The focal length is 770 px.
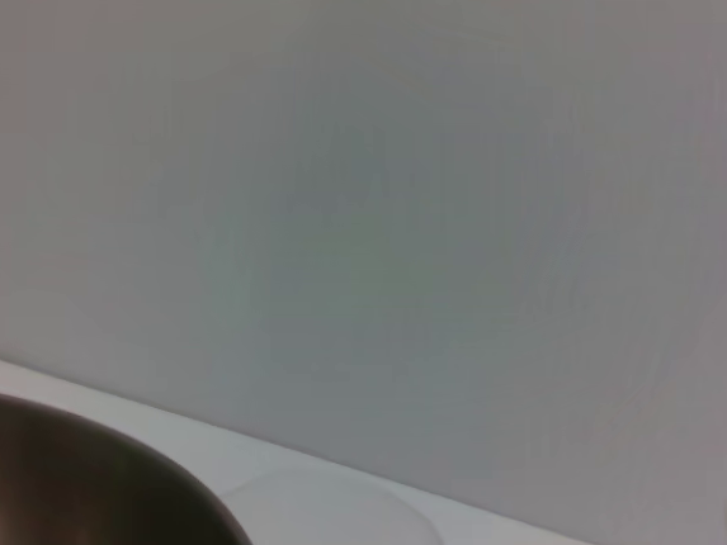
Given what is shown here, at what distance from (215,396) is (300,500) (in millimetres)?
95

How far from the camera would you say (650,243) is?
33.9cm

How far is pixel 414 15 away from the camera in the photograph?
356mm

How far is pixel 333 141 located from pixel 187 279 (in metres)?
0.127

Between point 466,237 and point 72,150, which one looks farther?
point 72,150

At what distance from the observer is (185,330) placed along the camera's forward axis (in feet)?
1.494

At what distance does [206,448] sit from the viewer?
0.439 metres

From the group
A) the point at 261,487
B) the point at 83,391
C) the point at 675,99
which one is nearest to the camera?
the point at 675,99

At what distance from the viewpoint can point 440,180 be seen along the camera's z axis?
0.370 metres

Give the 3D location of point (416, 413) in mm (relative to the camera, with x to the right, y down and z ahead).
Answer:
(28, 75, 404)

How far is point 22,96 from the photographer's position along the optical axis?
0.460 metres

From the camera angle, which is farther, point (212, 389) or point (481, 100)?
point (212, 389)

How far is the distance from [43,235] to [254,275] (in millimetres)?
152

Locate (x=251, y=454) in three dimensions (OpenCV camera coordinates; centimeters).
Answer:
(-6.3, 10.3, 43.5)

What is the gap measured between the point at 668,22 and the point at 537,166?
0.255 ft

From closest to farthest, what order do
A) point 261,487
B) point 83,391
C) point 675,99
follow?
point 675,99
point 261,487
point 83,391

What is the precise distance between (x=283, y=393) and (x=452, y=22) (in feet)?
0.719

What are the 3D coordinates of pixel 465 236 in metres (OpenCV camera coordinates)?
(0.049, -0.018, 0.372)

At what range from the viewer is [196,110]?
41.7cm

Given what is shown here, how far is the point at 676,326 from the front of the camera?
1.126ft

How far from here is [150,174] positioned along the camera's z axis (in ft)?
1.445

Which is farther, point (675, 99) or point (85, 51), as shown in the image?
point (85, 51)

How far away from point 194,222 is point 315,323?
0.091 metres
